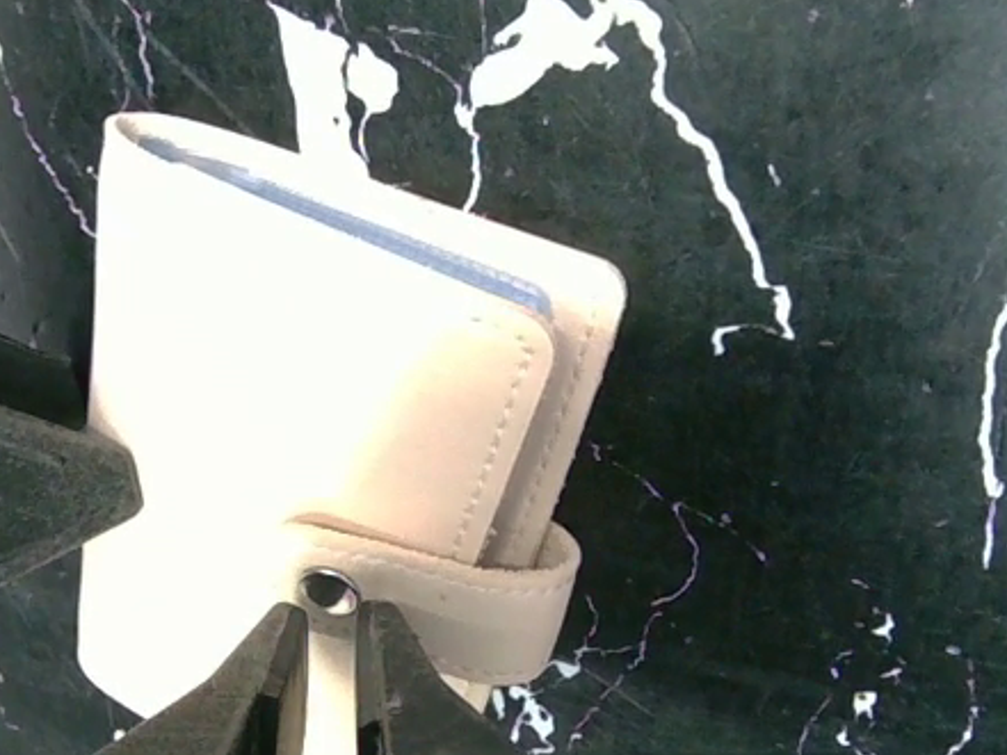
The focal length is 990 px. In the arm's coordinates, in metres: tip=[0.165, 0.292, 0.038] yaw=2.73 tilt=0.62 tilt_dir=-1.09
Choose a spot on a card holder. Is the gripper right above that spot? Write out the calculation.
Card holder: at (352, 343)
Spot straight below the gripper: (337, 612)
Error right in the image ≈ 0.002 m
Error up in the image ≈ 0.042 m
Image right, in the arm's axes = (cos(yaw), sin(yaw)) = (cos(2.73), sin(2.73)) = (-0.916, 0.400)
Image up, in the arm's axes = (-sin(yaw), cos(yaw)) = (-0.400, -0.916)
Move = error right × image right + error up × image up = 0.002 × (-0.916, 0.400) + 0.042 × (-0.400, -0.916) = (-0.019, -0.038) m
Target = tip + move = (0.165, 0.292) + (-0.019, -0.038) = (0.146, 0.254) m
Length of the move = √((-0.019)² + (-0.038)²) = 0.042 m
Lined up (within 0.02 m)? 0.042 ≥ 0.02, so no
